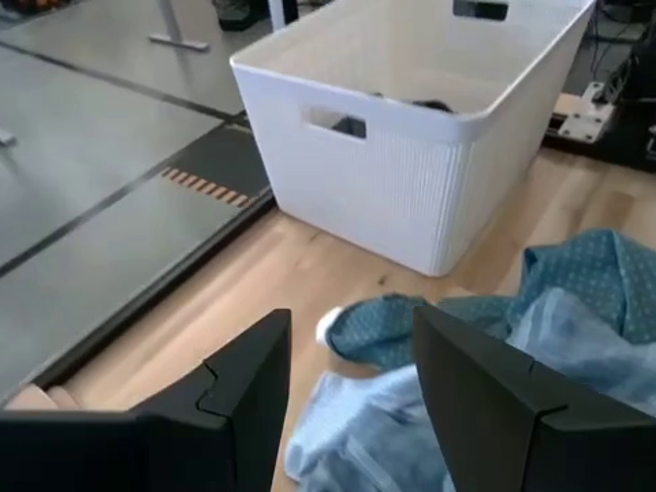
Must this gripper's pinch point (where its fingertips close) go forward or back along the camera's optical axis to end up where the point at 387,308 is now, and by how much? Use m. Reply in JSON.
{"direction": "forward", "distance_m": 0.304}

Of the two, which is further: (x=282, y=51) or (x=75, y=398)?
(x=282, y=51)

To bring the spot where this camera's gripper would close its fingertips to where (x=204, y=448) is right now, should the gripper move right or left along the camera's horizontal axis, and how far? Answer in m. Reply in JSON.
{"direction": "left", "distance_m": 0.018}

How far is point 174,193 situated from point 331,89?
192.1 centimetres

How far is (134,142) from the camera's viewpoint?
102.14 inches

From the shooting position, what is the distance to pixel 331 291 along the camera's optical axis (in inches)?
20.96

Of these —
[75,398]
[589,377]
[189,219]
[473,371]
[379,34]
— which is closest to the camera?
[473,371]

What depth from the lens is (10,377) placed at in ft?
4.790

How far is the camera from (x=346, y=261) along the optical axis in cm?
56.7

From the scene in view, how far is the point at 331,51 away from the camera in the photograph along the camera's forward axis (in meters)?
0.626

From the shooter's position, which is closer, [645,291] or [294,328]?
[645,291]

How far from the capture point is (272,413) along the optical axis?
0.084 meters

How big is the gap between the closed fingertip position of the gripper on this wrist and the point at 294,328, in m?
0.397

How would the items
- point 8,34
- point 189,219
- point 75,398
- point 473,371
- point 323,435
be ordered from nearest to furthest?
point 473,371 → point 323,435 → point 75,398 → point 189,219 → point 8,34

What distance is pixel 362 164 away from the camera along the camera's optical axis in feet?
1.524

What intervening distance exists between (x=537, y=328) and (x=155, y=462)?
1.111ft

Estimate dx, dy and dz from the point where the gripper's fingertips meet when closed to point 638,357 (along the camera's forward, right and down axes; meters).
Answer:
(0.187, 0.198, 0.053)

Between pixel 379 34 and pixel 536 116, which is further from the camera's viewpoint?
pixel 379 34

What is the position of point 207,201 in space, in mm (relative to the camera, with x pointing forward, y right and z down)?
(2102, -582, -213)

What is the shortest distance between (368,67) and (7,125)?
322.9 centimetres

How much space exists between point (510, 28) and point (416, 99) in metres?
0.176

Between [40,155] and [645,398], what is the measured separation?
309.5 centimetres

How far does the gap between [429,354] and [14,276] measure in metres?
2.224

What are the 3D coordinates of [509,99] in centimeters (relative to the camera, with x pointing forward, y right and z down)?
(40.1, 16.0, -13.0)

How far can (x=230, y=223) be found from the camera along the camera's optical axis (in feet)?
2.029

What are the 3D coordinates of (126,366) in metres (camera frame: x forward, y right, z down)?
(0.480, -0.225, 0.135)

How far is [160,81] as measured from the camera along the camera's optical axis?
3236 mm
